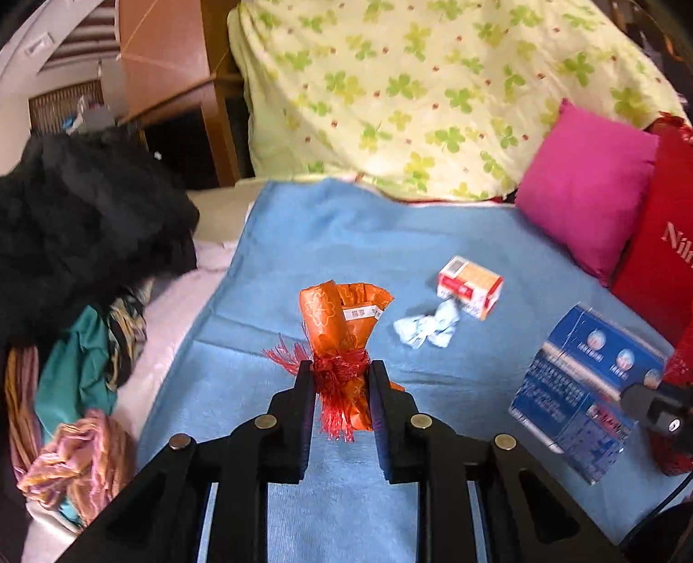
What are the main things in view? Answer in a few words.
wrapped item, small carton, crumpled tissue, box, cushions, fabrics, gripper
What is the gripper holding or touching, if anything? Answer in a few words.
an orange wrapper tied with red strands
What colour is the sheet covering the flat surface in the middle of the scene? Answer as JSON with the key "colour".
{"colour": "blue"}
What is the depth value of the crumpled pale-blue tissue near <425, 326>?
~33.8 cm
